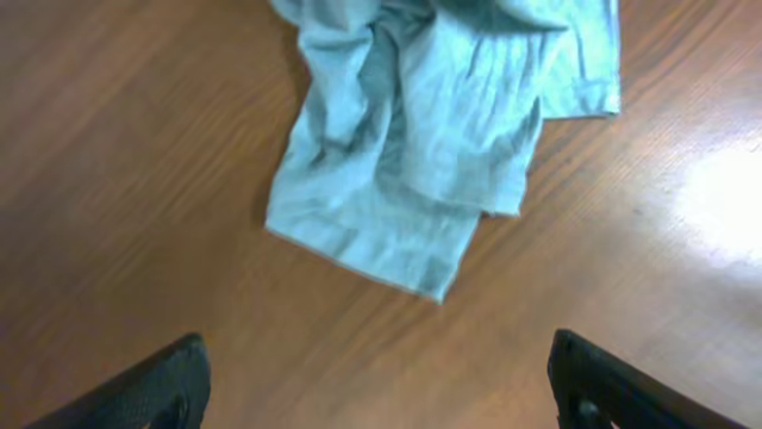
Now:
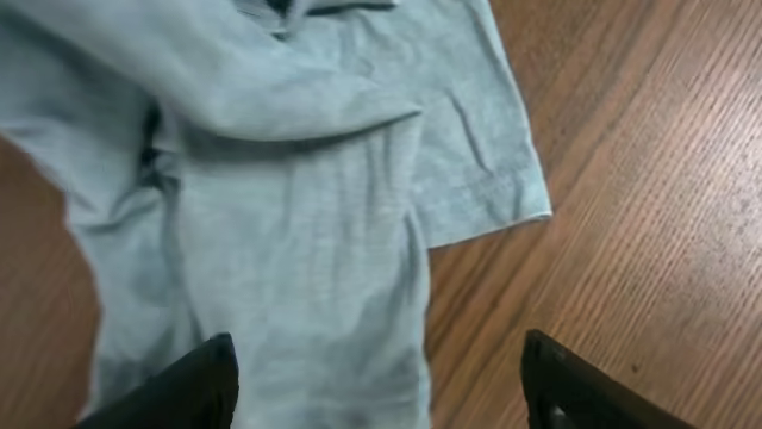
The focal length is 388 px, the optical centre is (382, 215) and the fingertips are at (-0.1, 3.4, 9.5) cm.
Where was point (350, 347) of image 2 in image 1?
[483, 158]
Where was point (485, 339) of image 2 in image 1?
[557, 177]
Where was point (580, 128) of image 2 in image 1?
[644, 72]
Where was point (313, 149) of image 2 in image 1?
[497, 32]
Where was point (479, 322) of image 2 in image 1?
[556, 167]
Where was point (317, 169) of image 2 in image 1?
[495, 46]
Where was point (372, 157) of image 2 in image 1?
[531, 48]
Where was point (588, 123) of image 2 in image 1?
[651, 70]
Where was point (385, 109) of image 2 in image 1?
[553, 18]
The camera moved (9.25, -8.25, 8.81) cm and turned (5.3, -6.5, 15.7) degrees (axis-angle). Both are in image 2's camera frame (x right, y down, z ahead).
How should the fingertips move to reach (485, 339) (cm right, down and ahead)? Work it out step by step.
In image 1: (557, 177)
Lens distortion: small
Without the rotation = (557, 177) rotated by (-5.3, 6.5, -15.7) degrees = (597, 157)
Shift in y = 157 − 339 = -182 px
Pixels from centre = 157 − 215 = -58 px
Depth = (focal length × move down − pixels from centre × move ahead) ÷ shift = (388 × (-8.25) − (-58) × 8.81) ÷ (-182) = (-3201 − (-510.98)) ÷ (-182) = -2690.02 ÷ (-182) = 14.8 cm
Right of the camera = (x − centre x) × depth ÷ focal length = (485 − 382) × 14.8 ÷ 388 = 3.9 cm
Down from the camera = (y − centre y) × depth ÷ focal length = (339 − 215) × 14.8 ÷ 388 = 4.7 cm
Offset = (right, down, depth) − fingertips = (3.9, 4.7, 14.8) − (-0.1, 3.4, 9.5) = (4.0, 1.3, 5.3) cm
Between the fingers? no
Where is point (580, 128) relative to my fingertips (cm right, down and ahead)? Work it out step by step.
In image 1: (644, 72)
Lens distortion: small
Without the rotation = (644, 72) rotated by (-5.3, 6.5, -15.7) degrees = (653, 28)
Shift in y = 28 − 128 = -100 px
Pixels from centre = 28 − 215 = -187 px
Depth = (focal length × move down − pixels from centre × move ahead) ÷ shift = (388 × (-8.25) − (-187) × 8.81) ÷ (-100) = (-3201 − (-1647.47)) ÷ (-100) = -1553.53 ÷ (-100) = 15.5 cm
Right of the camera = (x − centre x) × depth ÷ focal length = (580 − 382) × 15.5 ÷ 388 = 7.9 cm
Down from the camera = (y − centre y) × depth ÷ focal length = (128 − 215) × 15.5 ÷ 388 = -3.5 cm
Offset = (right, down, depth) − fingertips = (7.9, -3.5, 15.5) − (-0.1, 3.4, 9.5) = (8.0, -6.9, 6.0) cm
Between the fingers? no
